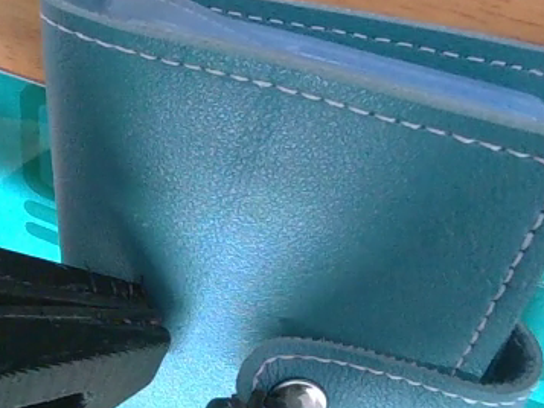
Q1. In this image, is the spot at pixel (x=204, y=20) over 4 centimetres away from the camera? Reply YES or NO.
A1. YES

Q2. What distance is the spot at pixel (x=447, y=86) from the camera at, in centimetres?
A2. I'd say 7.7 centimetres.

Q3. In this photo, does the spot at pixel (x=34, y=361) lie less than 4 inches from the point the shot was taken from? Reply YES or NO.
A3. YES

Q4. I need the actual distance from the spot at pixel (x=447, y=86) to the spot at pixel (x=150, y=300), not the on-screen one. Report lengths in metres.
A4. Approximately 0.056 metres.

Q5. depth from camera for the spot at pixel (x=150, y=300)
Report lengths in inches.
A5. Around 3.8 inches.

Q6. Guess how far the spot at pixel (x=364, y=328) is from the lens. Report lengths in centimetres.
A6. It's about 8.6 centimetres away.

